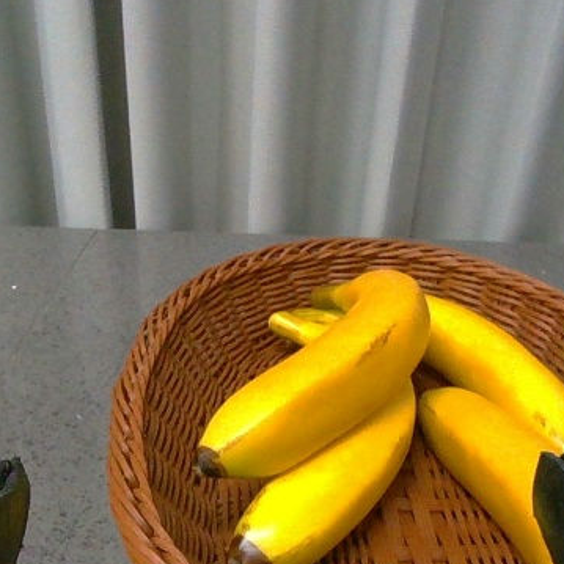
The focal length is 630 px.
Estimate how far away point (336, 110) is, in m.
0.613
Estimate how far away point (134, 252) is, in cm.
58.5
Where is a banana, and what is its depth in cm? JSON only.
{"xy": [302, 512], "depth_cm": 25.3}
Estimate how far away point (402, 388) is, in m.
0.311
